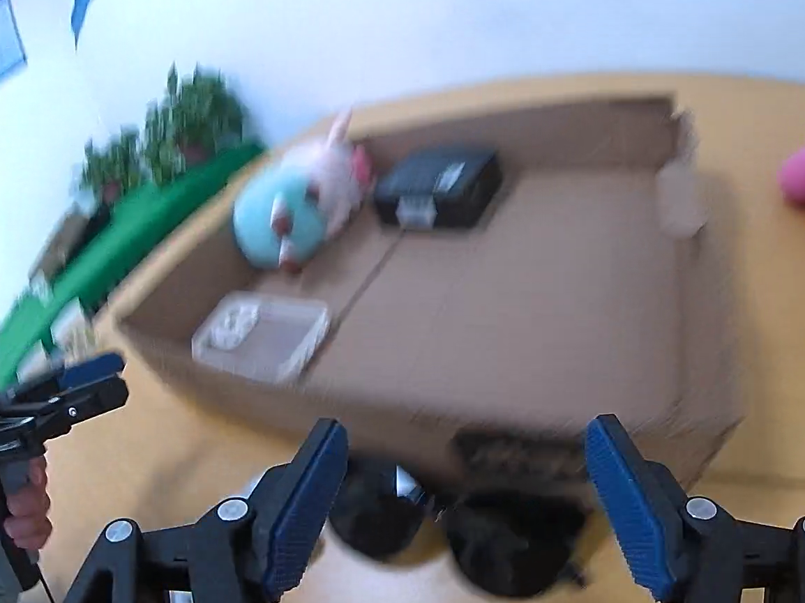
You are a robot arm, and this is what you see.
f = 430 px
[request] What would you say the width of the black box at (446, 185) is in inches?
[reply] 4.7 in.
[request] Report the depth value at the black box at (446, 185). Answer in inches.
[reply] 14.4 in.
